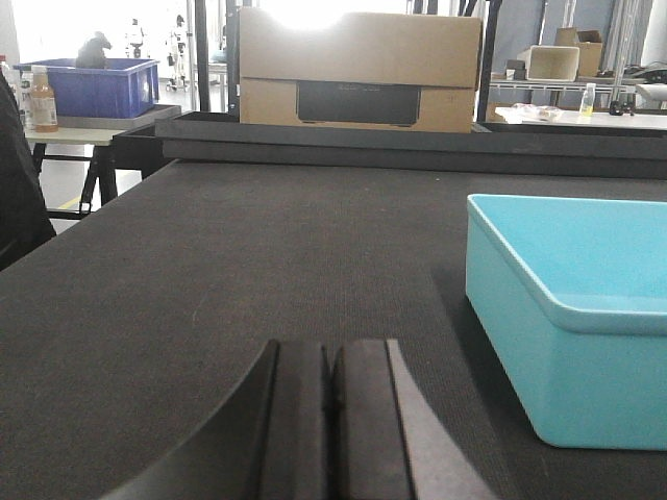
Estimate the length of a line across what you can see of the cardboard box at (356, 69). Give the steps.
Physical size ≈ 46.7 cm
Edge pixels: (239, 65), (477, 75)
Size in pixels = √((477 - 239)² + (75 - 65)²) = 238 px
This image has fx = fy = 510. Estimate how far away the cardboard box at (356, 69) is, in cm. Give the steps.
Distance from the camera = focal length · physical size / size in pixels = 510 · 46.7 / 238 = 100.1 cm
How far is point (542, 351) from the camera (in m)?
0.313
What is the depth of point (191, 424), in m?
0.326
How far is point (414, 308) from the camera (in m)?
0.482
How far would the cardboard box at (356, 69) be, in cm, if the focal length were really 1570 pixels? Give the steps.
Distance from the camera = focal length · physical size / size in pixels = 1570 · 46.7 / 238 = 308.1 cm
